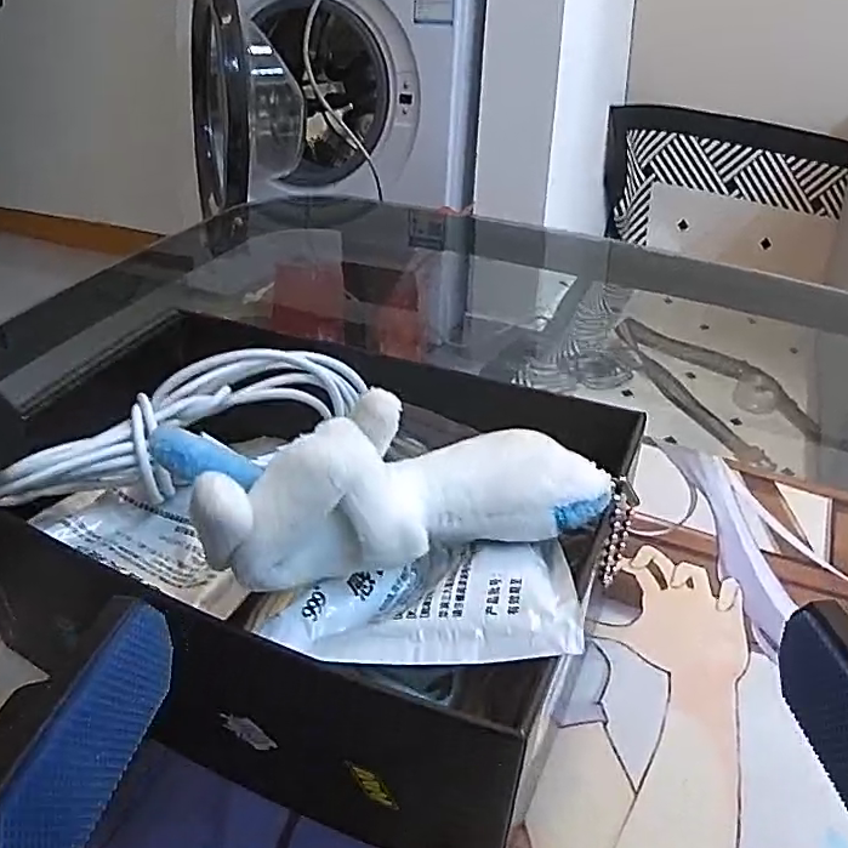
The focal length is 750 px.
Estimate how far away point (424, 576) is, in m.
0.158
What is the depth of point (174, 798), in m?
0.171
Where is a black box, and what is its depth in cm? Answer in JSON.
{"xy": [424, 780], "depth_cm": 13.8}
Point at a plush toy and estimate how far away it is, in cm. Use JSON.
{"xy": [329, 506], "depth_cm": 14.3}
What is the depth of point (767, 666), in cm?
22.3
